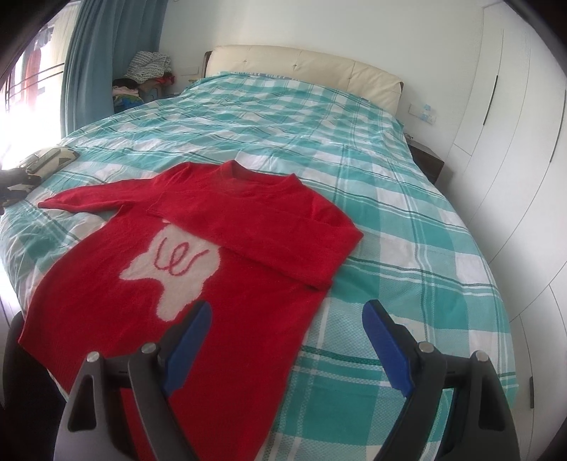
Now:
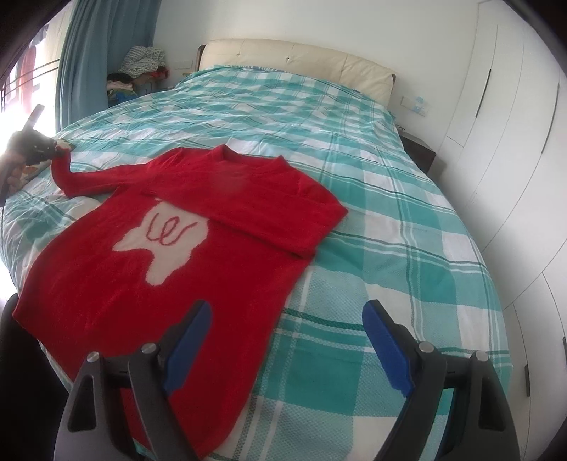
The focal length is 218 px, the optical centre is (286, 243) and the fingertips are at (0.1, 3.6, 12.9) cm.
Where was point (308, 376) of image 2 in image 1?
[325, 411]
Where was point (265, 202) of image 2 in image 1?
[278, 227]
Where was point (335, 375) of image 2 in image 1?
[351, 409]
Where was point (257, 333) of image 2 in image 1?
[275, 372]
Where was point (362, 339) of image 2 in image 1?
[378, 374]
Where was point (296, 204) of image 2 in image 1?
[310, 228]
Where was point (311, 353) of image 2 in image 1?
[328, 389]
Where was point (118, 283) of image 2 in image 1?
[127, 316]
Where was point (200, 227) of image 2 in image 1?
[211, 256]
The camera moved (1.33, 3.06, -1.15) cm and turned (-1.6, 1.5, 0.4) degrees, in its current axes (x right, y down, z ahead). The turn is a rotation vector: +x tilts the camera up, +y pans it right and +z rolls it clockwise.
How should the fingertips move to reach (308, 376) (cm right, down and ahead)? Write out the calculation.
Same point in image 1: (325, 411)
Lens distortion: too large to triangulate
Estimated depth ~ 17.6 cm
Right of the camera ~ 2.0 cm
Down from the camera ~ 12.4 cm
Offset = (right, down, depth) - fingertips = (2.0, 12.4, 17.6) - (0.1, 3.6, 12.9) = (1.9, 8.8, 4.7) cm
Between the fingers? no
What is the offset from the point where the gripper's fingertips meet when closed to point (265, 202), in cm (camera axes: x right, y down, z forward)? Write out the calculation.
Same point in image 1: (278, 227)
Lens distortion: small
Without the rotation = (278, 227) rotated by (1.6, -1.5, -0.4) degrees = (272, 221)
Shift in y = 221 - 202 = 19 px
Pixels from centre = 221 - 243 = -22 px
Depth = (focal length * move down - pixels from centre * move ahead) / shift = (218 * 3.06 - (-22) * (-1.15)) / 19 = (667.08 - 25.3) / 19 = 641.78 / 19 = 33.8 cm
Right of the camera ~ -3.4 cm
Down from the camera ~ -6.5 cm
Offset = (right, down, depth) - fingertips = (-3.4, -6.5, 33.8) - (0.1, 3.6, 12.9) = (-3.5, -10.1, 20.9) cm
Between the fingers? no
